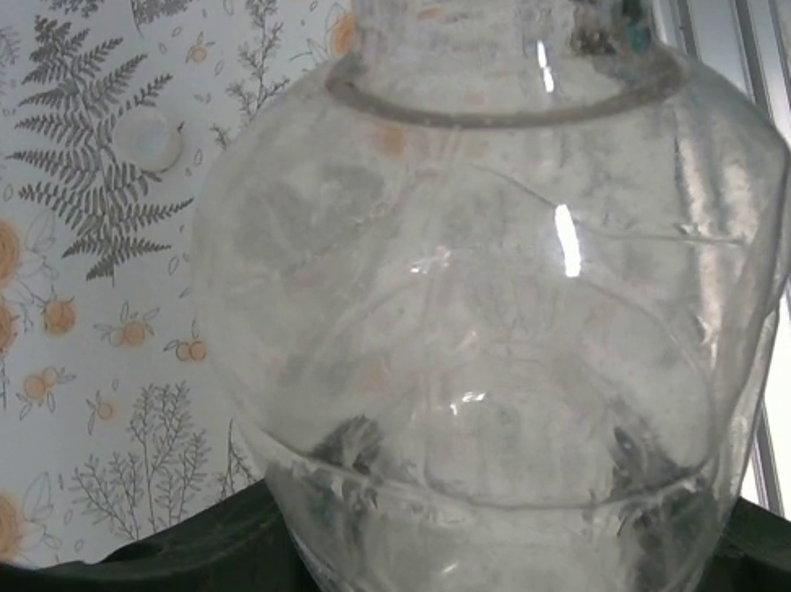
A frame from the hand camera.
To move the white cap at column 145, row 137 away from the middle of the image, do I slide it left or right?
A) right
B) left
B) left
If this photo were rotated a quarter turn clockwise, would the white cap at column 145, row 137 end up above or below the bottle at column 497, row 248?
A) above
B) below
A) above
